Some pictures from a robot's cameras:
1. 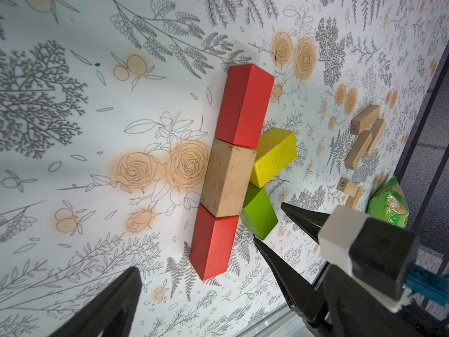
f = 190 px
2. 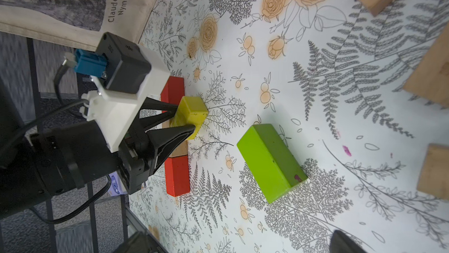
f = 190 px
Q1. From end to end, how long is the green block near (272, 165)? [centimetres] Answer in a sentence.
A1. It measures roughly 6.1 cm.

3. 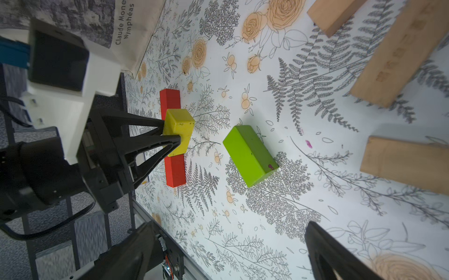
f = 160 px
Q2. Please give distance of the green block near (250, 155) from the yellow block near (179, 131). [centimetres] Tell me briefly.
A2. Around 10.1 cm, point to point.

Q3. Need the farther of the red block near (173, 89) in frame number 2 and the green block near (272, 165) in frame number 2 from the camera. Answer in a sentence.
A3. The red block lies farther out.

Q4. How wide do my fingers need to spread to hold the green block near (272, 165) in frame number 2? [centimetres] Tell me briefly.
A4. 4.0 cm wide.

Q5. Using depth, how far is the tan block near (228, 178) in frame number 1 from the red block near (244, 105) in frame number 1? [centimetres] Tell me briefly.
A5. Approximately 5.6 cm.

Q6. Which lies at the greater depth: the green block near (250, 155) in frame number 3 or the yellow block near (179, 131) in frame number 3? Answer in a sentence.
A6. The yellow block is further.

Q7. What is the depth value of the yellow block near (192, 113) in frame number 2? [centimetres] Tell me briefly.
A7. Close to 25.5 cm.

